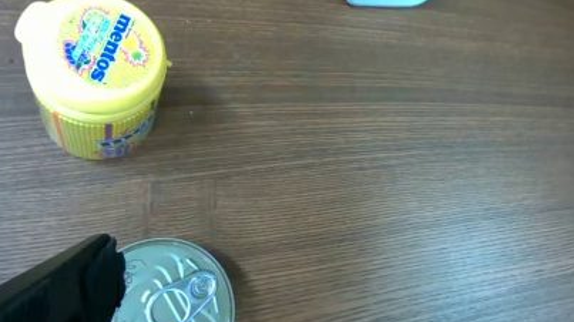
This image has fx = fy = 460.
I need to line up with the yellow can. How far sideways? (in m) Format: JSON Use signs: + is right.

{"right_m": -0.107}

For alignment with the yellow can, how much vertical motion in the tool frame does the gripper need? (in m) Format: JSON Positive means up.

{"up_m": 0.009}

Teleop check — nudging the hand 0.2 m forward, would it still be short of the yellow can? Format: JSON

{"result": false}

